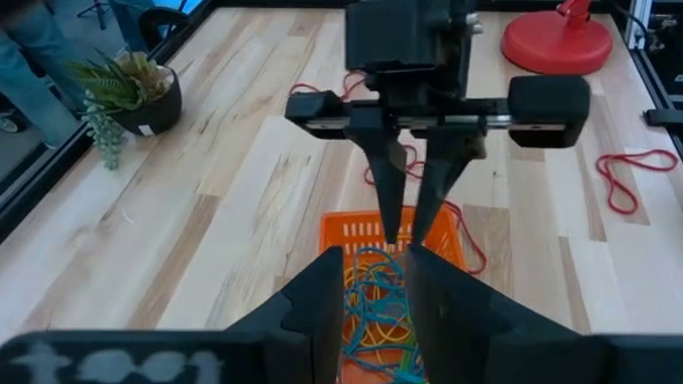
1. Depth-wise, which is further back, point (381, 283) or point (447, 325)?
The more distant is point (381, 283).
2. Find the depth of point (645, 109). Report lengths in mm.
Maybe 467 millimeters.
3. Between point (296, 227) and point (377, 375), which is further from where the shot was taken?
Point (296, 227) is further.
4. Tell me the distance from the viewpoint to point (622, 234). Report lengths in mm.
Approximately 356 millimeters.
5. Point (645, 109) from point (381, 283), distance? Report lengths in mm.
~419 millimeters
